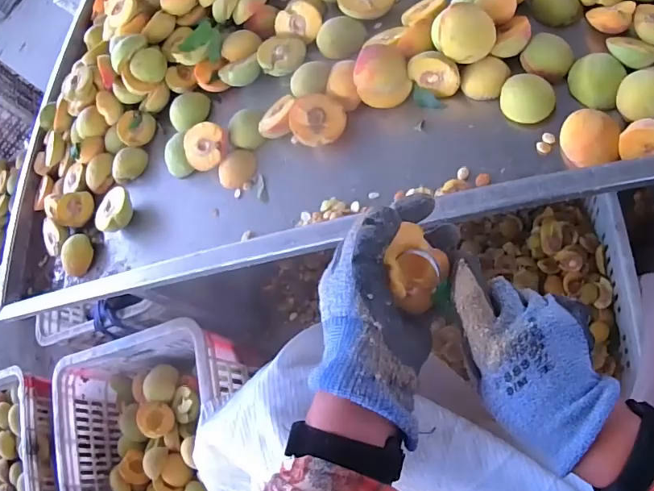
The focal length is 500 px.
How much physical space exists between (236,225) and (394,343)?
1.134 ft

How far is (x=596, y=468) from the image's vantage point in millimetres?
240

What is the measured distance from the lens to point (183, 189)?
25.54 inches

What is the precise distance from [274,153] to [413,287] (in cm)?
32.7

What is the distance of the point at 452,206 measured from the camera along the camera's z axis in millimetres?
424

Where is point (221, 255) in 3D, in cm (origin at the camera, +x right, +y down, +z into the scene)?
(-11.3, 1.0, 52.0)

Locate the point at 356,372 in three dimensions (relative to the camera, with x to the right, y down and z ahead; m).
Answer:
(0.016, 0.071, 0.271)

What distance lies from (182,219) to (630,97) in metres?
0.545

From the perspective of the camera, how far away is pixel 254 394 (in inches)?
18.11

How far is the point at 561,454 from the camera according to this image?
248 millimetres

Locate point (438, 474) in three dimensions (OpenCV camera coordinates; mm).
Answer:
(98, 204, 402)

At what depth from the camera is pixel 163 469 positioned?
720 mm

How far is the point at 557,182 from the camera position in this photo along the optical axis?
393 millimetres

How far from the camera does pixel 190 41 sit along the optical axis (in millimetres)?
664

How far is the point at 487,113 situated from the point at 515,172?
0.264 feet

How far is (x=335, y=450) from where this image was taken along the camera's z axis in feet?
0.867
